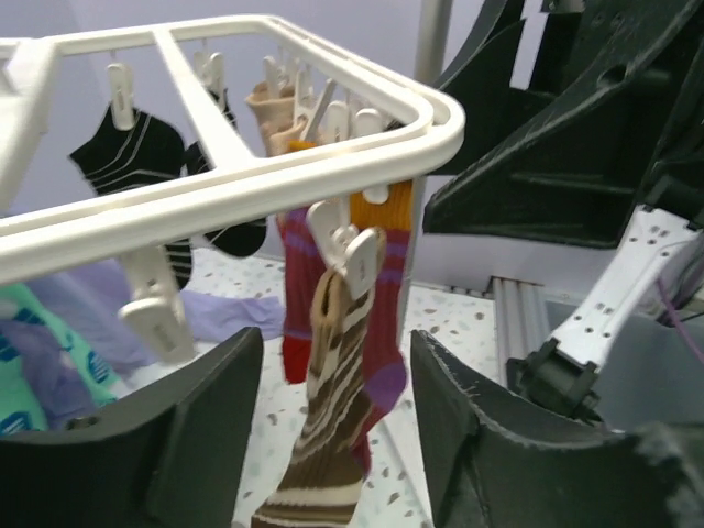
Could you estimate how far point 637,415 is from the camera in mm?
617

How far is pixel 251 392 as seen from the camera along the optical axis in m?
0.130

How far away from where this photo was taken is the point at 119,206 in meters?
0.121

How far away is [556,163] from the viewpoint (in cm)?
16.6

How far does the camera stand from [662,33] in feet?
0.459

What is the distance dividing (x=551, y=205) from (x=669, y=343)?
732 mm

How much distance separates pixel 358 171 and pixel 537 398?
469mm

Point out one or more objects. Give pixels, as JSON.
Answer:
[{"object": "clip", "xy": [347, 248]}, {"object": "brown sock", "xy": [330, 418]}]

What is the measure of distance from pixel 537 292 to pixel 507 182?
0.703 metres

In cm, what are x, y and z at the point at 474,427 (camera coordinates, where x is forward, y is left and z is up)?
(7.3, -2.0, -2.7)

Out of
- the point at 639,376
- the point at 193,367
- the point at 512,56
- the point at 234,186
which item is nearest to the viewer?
the point at 193,367

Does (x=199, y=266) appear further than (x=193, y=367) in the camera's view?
Yes

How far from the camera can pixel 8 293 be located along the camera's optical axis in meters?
0.456

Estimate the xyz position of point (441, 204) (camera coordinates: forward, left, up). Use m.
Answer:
(0.162, -0.031, 0.024)

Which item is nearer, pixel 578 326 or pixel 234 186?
pixel 234 186

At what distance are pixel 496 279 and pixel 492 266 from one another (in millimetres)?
31

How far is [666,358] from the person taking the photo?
0.703 metres

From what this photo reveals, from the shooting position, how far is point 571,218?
0.179 m
